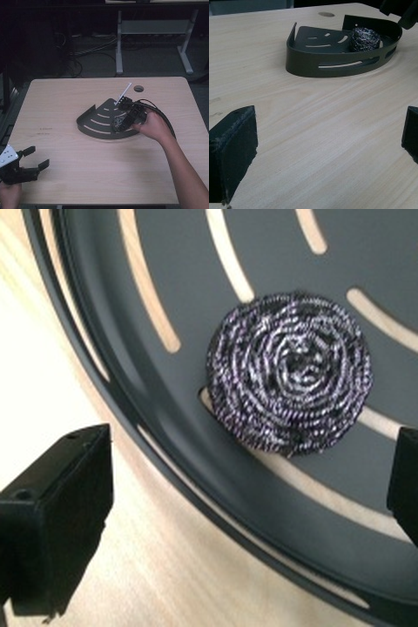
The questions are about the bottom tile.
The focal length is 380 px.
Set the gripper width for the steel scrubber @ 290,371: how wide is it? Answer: 59 mm, roughly.
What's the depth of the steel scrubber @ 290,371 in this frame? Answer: It's roughly 132 mm from the lens.
